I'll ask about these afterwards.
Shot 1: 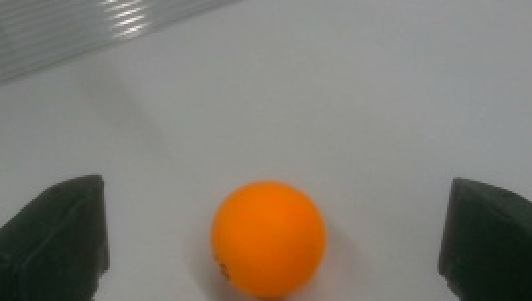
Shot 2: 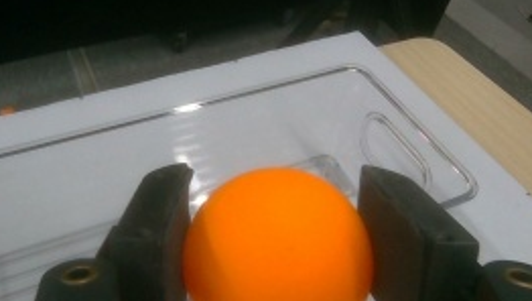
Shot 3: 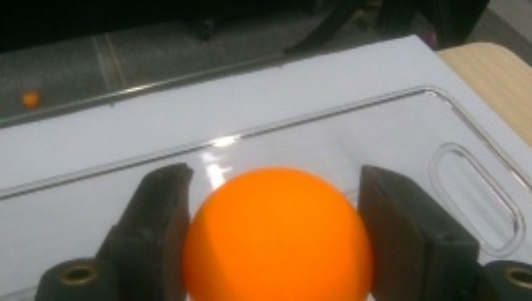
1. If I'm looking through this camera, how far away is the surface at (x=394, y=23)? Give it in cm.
141.9 cm
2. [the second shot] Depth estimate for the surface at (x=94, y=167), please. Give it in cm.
21.5 cm
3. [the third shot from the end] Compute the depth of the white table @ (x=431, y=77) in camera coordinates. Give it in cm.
25.4 cm
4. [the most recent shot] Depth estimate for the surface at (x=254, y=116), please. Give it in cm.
29.9 cm
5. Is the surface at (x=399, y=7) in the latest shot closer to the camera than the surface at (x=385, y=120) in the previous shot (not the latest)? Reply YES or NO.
NO
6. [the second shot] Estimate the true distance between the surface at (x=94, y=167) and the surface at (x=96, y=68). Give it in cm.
118.6 cm
